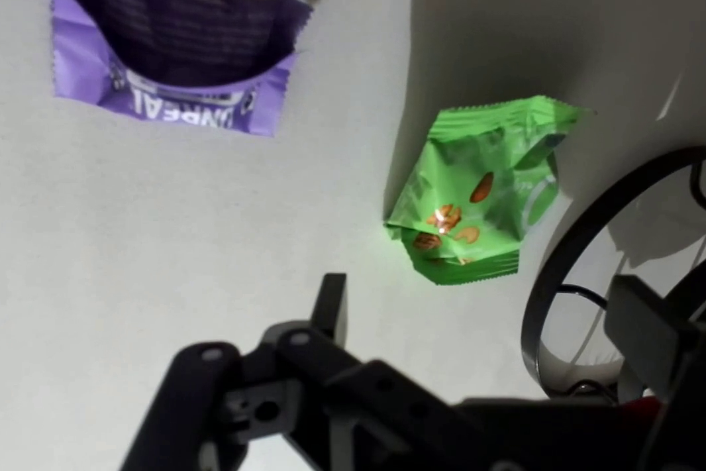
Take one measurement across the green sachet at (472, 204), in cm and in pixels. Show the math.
Real size ≈ 8.6 cm
Opposite edges: (435, 282), (523, 99)
Size in pixels = √((523 - 435)² + (282 - 99)²) = 203 px
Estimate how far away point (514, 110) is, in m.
0.180
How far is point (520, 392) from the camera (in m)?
0.327
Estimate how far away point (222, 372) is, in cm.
10.1
